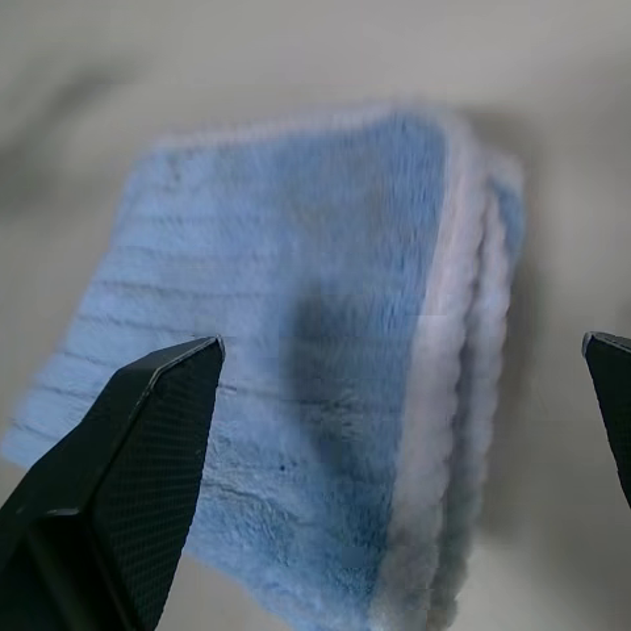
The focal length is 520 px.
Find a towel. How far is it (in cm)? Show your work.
Position in the image: (312, 370)
Endpoints: (211, 564), (431, 106)
Span in pixels = sqrt((431 - 211)**2 + (564 - 106)**2) = 508 px
Actual span ~ 11.8 cm
Distance from the camera = focal length * actual span / span in pixels = 520 * 11.8 / 508 = 12.1 cm
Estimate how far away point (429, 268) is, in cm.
11.1
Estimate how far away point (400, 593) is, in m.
0.09
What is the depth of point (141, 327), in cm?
15.9
